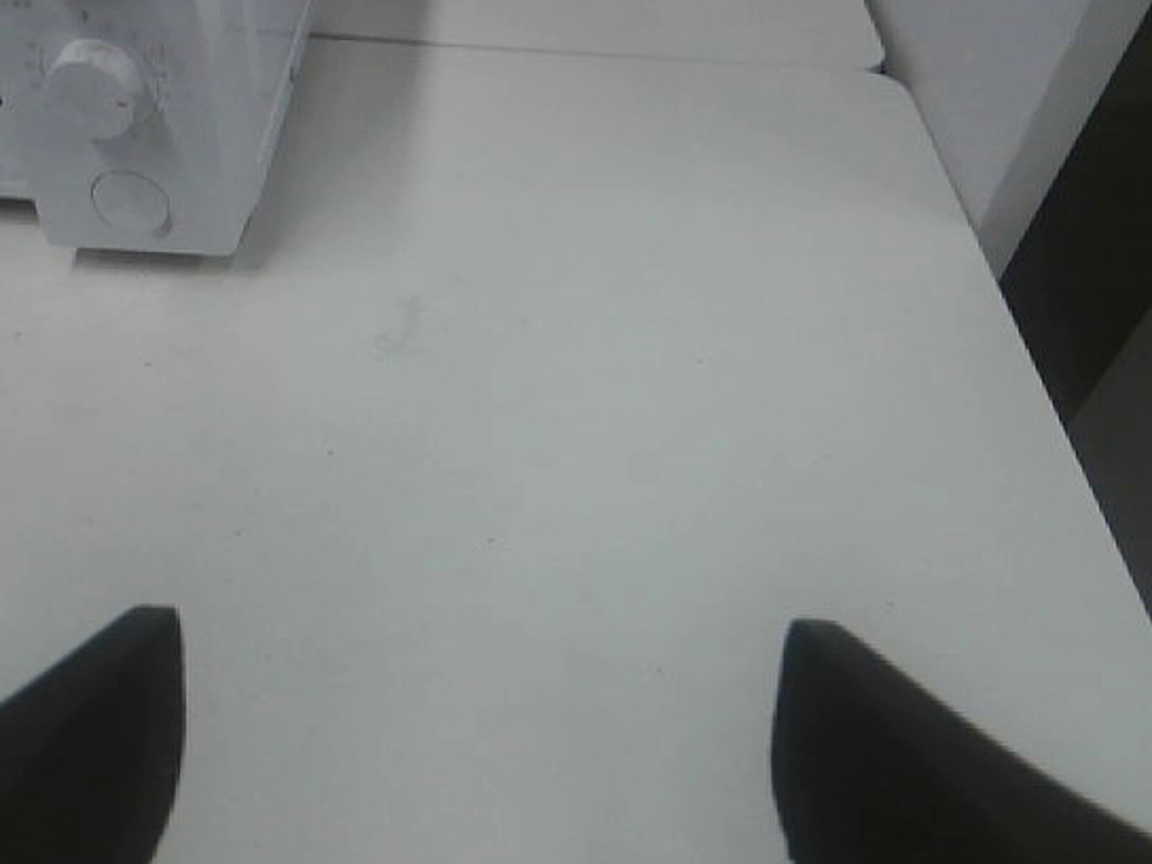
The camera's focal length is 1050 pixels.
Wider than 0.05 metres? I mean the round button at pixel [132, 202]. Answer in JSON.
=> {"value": false}
